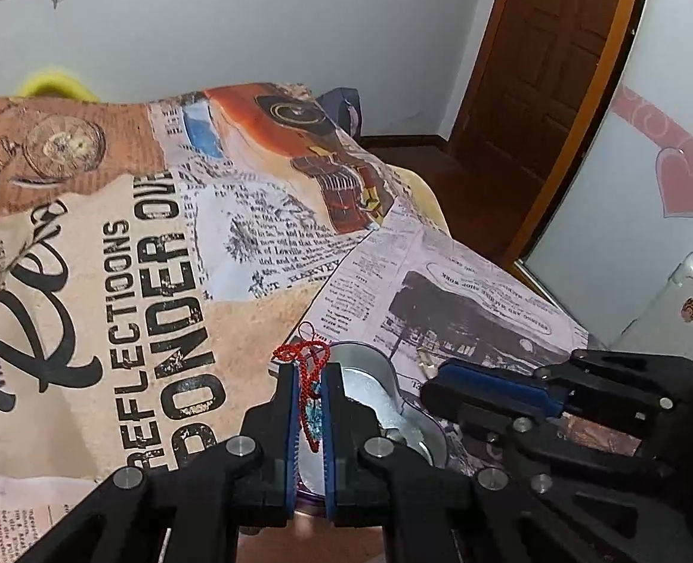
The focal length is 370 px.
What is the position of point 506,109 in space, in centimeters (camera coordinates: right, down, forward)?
(89.4, -93.1, 171.5)

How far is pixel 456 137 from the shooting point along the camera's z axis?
2.07 m

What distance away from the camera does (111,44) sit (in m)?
0.85

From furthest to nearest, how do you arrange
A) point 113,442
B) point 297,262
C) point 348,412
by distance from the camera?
point 297,262 > point 113,442 > point 348,412

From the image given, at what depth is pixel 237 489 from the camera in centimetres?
6.8

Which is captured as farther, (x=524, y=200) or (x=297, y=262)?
(x=524, y=200)

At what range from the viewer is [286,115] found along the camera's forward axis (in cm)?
63.4

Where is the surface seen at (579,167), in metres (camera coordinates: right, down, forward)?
(0.771, -0.369, 0.984)

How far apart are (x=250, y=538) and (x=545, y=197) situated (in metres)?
1.26

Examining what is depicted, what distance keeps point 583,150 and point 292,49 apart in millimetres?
1154

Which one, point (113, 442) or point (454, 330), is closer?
point (113, 442)

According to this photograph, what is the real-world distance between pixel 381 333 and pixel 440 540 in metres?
0.21

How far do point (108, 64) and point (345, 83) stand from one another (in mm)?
1048

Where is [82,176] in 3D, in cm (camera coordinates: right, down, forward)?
(-33.5, -13.7, 36.8)

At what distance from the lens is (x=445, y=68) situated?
179.3cm

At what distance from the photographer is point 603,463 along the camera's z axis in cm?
8.3

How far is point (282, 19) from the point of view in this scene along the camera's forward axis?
3.771ft

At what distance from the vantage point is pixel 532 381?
0.447 ft

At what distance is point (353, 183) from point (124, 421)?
37.6 centimetres

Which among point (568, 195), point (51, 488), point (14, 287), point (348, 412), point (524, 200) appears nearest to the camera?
point (348, 412)

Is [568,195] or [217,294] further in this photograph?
[568,195]

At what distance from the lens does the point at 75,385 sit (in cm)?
17.5

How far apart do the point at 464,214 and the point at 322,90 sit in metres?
0.89
